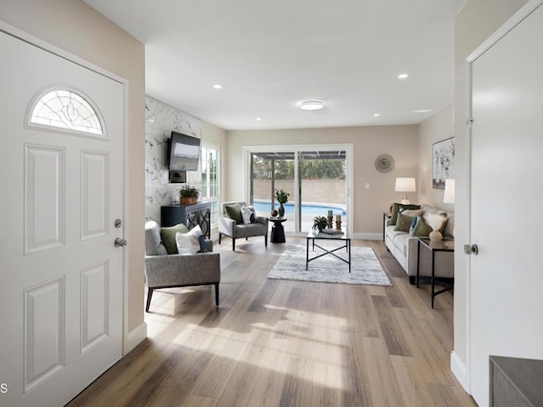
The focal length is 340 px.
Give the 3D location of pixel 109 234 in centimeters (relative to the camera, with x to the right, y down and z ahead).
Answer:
(-112, 22, 234)

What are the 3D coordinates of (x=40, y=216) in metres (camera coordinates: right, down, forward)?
(-1.24, 0.07, 1.81)

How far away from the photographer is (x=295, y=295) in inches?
148

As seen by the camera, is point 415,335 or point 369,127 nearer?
point 415,335

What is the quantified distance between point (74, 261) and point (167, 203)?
3452 millimetres

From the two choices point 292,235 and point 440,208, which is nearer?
point 440,208

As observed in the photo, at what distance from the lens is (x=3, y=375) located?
1614 mm

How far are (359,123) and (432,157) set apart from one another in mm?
1586

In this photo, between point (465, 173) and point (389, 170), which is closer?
point (465, 173)

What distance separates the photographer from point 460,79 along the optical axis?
217cm

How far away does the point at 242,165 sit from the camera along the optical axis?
790 cm

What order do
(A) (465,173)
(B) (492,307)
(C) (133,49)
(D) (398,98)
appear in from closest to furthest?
(B) (492,307) → (A) (465,173) → (C) (133,49) → (D) (398,98)

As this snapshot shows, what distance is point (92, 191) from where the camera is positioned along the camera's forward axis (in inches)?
85.0

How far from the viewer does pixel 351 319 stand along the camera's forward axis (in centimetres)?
312

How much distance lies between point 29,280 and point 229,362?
53.6 inches

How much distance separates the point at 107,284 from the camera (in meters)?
2.32

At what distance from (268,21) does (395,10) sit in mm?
876

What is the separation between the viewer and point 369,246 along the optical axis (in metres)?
6.52

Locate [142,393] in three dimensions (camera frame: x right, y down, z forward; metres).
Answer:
(-0.78, 1.15, 2.04)

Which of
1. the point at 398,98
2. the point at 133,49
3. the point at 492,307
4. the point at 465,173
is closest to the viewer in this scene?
the point at 492,307

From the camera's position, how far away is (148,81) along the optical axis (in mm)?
3973

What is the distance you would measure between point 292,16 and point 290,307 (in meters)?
2.60

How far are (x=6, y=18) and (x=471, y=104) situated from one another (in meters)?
2.51
